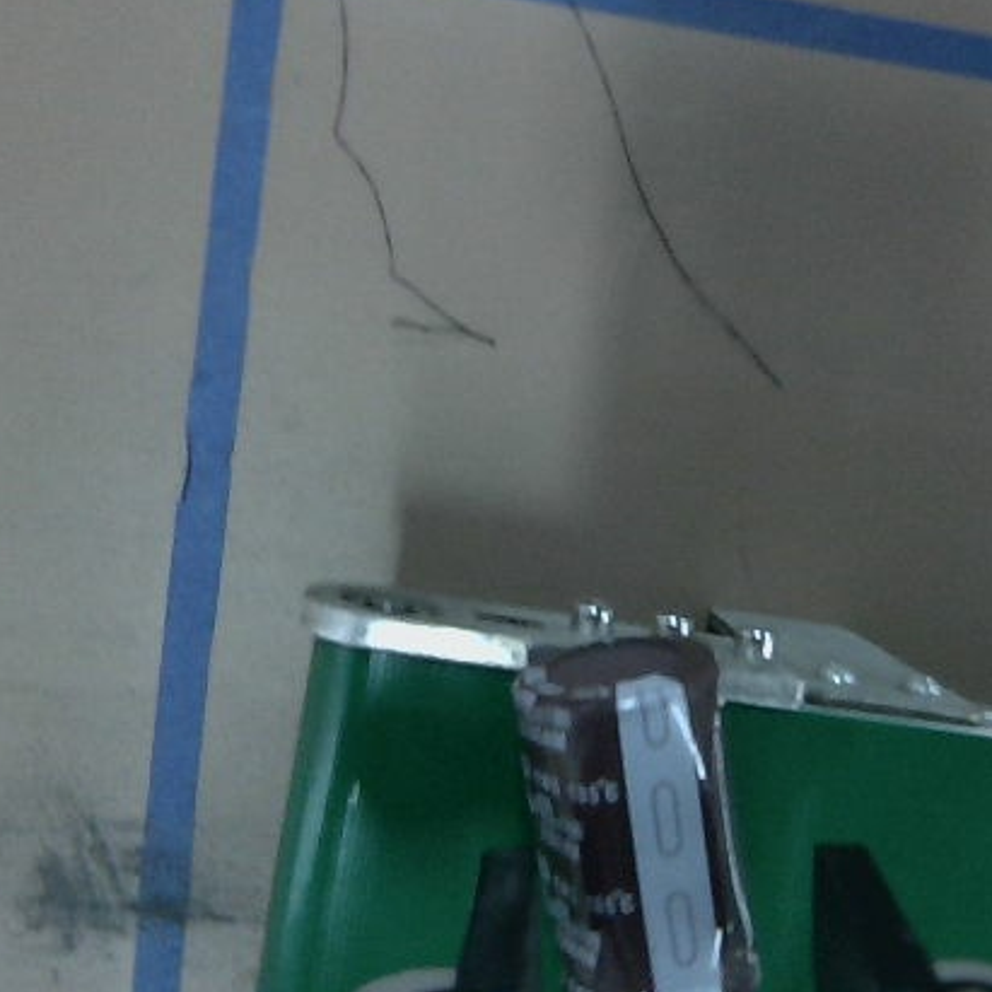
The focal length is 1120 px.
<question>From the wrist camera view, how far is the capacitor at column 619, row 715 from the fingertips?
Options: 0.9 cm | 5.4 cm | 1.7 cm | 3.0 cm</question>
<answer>3.0 cm</answer>
